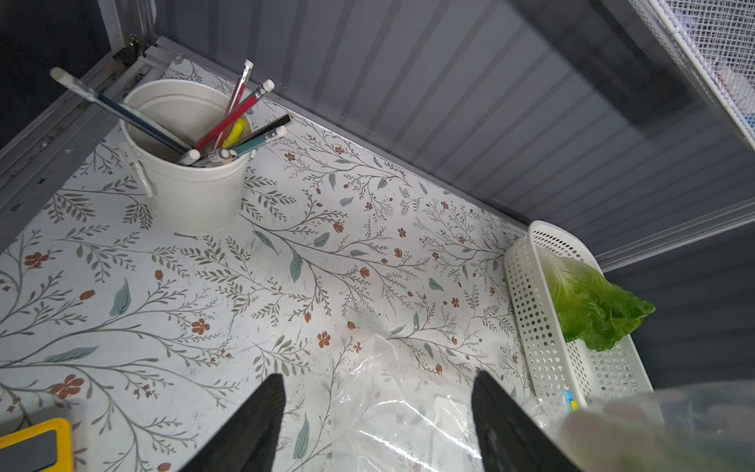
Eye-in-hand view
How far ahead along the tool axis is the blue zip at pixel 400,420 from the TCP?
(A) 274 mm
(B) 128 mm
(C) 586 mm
B
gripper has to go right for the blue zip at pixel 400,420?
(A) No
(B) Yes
B
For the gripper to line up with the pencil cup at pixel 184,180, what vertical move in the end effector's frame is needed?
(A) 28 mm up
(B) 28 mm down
A
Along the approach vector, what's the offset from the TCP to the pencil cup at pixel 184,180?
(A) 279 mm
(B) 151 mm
B
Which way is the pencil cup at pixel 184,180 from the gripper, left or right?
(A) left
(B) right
A
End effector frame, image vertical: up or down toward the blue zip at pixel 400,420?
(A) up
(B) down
B
